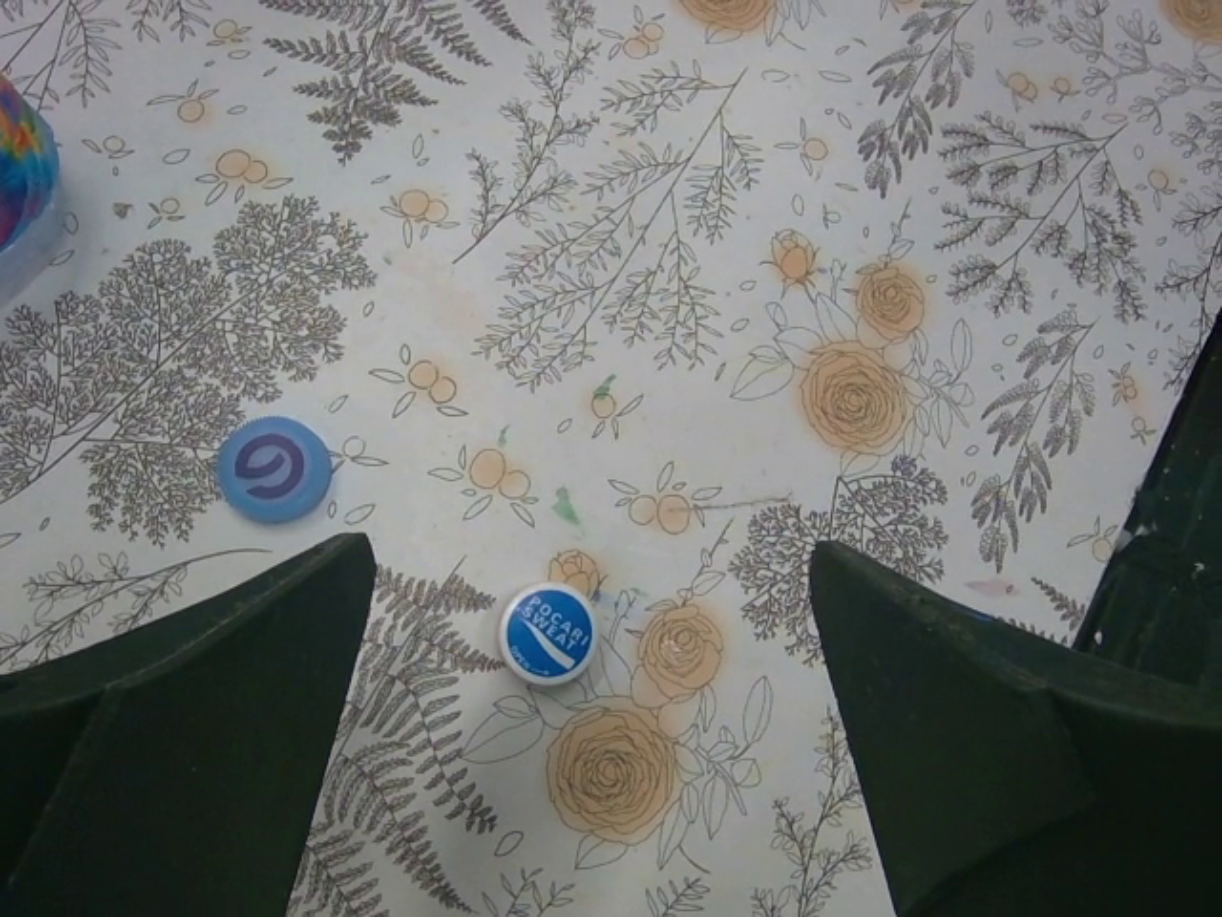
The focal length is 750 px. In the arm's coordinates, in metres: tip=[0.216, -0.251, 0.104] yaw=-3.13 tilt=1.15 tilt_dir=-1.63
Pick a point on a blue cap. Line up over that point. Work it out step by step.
Blue cap: at (273, 467)
Where the gripper would land: (552, 590)
Error right in the image: about -0.082 m
Error up in the image: about 0.034 m
Image right, in the arm's axes = (cos(yaw), sin(yaw)) = (cos(-3.13), sin(-3.13)) = (-1.000, -0.012)
Image up, in the arm's axes = (-sin(yaw), cos(yaw)) = (0.012, -1.000)
Move = error right * image right + error up * image up = -0.082 * (-1.000, -0.012) + 0.034 * (0.012, -1.000) = (0.082, -0.033) m
Goal = tip + move = (0.216, -0.251) + (0.082, -0.033) = (0.298, -0.284) m
Distance to move = sqrt(0.082^2 + (-0.033)^2) = 0.088 m
Already lined up (within 0.02 m)? 0.088 >= 0.02, so no
